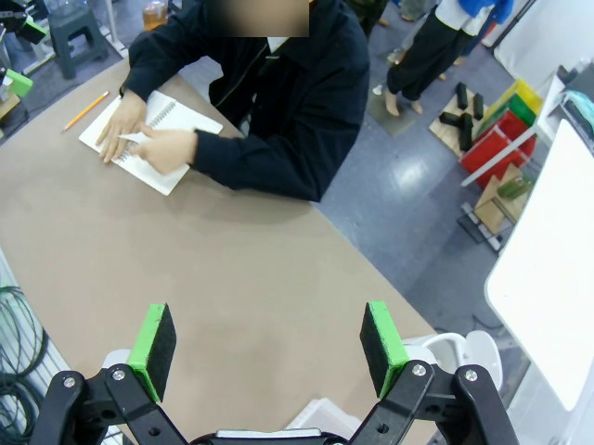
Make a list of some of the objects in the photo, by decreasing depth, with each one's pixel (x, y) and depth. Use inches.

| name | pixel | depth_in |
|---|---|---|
| wooden board | [448, 134] | 84.4 |
| yellow plastic bin | [520, 88] | 78.7 |
| red plastic bin | [509, 127] | 72.7 |
| wooden board | [491, 209] | 69.1 |
| gray plastic stool | [66, 27] | 52.7 |
| white tabletop | [541, 286] | 31.6 |
| white spiral notebook | [163, 111] | 28.2 |
| white plastic chair | [450, 351] | 22.4 |

